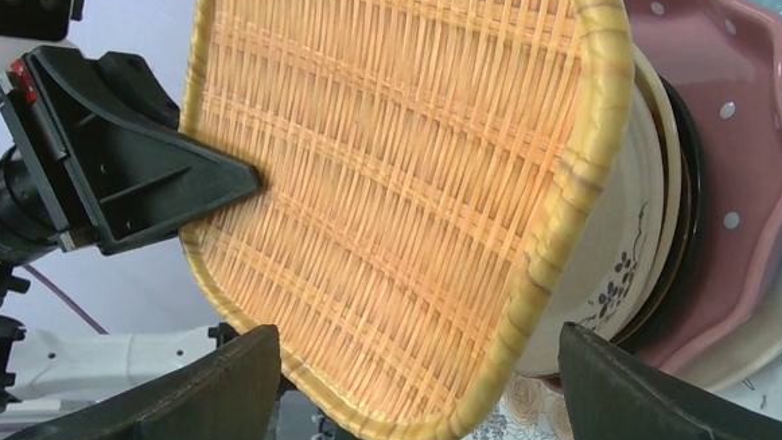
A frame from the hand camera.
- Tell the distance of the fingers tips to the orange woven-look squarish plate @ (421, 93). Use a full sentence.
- The separation between the fingertips and the orange woven-look squarish plate @ (421, 93) measures 8.5 centimeters.
